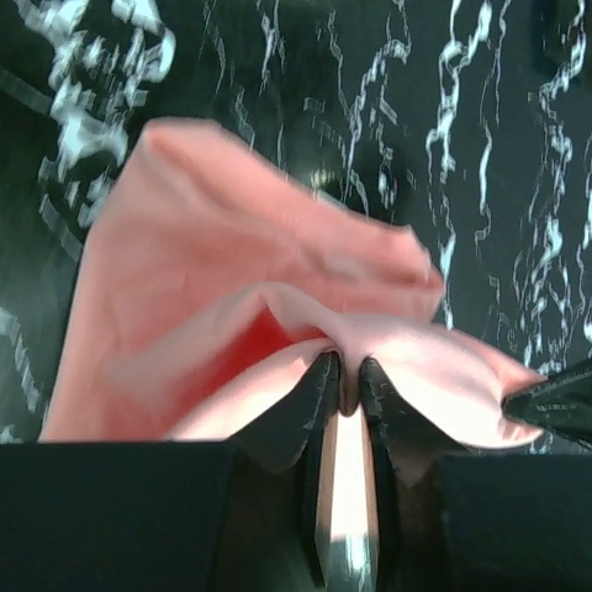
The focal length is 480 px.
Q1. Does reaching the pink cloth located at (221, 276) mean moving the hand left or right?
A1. Left.

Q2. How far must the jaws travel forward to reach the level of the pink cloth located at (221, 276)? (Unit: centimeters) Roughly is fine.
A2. 9 centimetres.

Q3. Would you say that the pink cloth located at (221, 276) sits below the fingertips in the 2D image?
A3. No.

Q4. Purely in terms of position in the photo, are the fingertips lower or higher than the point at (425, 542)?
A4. Higher.

